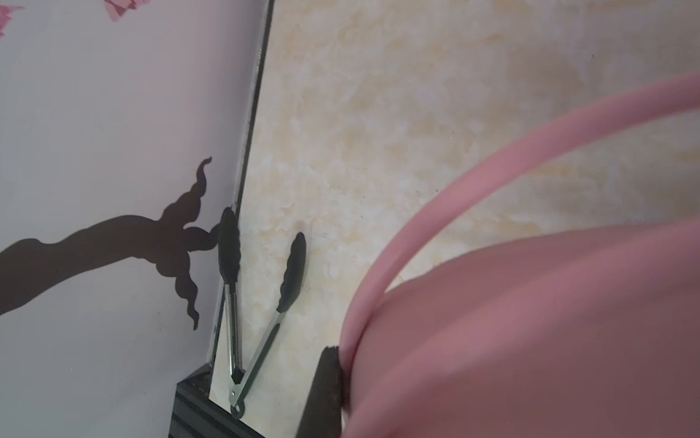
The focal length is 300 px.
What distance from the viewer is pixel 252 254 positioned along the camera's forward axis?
428mm

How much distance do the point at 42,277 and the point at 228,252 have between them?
186 millimetres

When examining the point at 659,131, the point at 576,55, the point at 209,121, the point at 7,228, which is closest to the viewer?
the point at 659,131

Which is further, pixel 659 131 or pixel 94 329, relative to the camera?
pixel 94 329

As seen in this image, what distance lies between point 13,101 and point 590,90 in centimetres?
53.0

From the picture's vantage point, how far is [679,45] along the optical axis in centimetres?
23.8

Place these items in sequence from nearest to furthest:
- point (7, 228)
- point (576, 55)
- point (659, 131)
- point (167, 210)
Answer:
point (659, 131) → point (576, 55) → point (7, 228) → point (167, 210)

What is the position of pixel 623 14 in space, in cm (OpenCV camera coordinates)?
(23.7, -16.6, 25.4)

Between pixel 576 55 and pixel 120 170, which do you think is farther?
pixel 120 170

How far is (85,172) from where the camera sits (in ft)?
1.09

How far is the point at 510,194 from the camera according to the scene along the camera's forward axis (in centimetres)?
28.9

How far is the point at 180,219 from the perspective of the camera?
442mm

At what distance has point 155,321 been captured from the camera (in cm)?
43.8

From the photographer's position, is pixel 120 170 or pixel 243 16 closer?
pixel 120 170

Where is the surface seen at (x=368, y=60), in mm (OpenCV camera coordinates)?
(23, -183, 361)

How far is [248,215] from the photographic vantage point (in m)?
0.43

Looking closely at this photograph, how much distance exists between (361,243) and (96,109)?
1.089ft

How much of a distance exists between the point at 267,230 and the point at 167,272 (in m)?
0.16

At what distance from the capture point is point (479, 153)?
0.991 ft

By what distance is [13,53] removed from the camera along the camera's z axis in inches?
10.45

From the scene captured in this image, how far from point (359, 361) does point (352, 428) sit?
19mm

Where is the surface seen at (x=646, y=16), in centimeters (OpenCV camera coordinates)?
(25.0, -16.0, 24.7)

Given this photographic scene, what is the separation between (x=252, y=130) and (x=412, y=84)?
0.24 m
